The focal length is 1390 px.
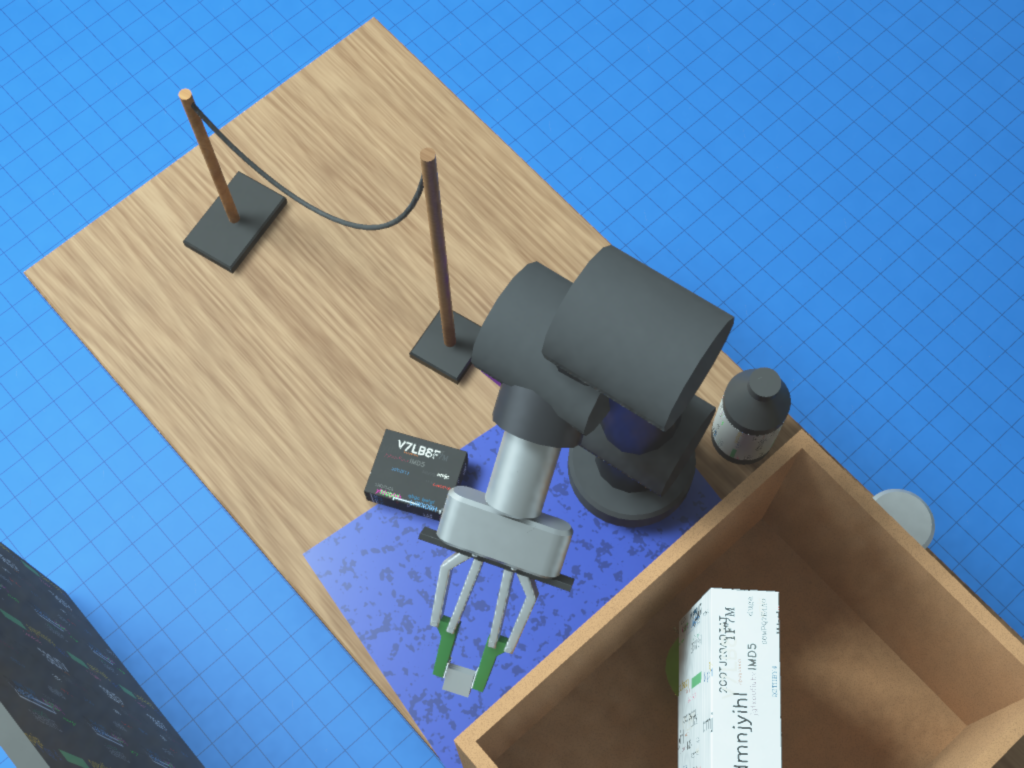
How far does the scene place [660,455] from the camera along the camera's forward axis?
1257 mm

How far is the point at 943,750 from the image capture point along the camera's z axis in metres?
1.320

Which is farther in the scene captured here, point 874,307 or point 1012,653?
point 874,307

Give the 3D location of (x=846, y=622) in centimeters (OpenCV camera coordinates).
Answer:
(32.9, 23.5, 137.2)

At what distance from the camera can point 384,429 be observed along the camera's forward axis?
1.454 meters

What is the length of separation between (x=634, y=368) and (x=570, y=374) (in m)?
0.077

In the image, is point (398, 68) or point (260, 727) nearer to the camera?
point (398, 68)

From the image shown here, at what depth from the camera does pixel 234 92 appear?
2.592 metres

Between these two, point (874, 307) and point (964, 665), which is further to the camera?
point (874, 307)

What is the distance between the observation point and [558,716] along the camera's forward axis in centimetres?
134.0

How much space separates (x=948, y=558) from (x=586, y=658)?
3.945 ft

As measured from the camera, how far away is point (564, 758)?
52.19 inches

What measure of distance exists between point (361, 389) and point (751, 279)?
1147 millimetres

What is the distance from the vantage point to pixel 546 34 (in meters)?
2.635

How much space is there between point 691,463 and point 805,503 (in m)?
0.147

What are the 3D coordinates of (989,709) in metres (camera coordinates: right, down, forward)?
(0.432, 0.294, 1.262)

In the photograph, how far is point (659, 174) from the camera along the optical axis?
2.522 m
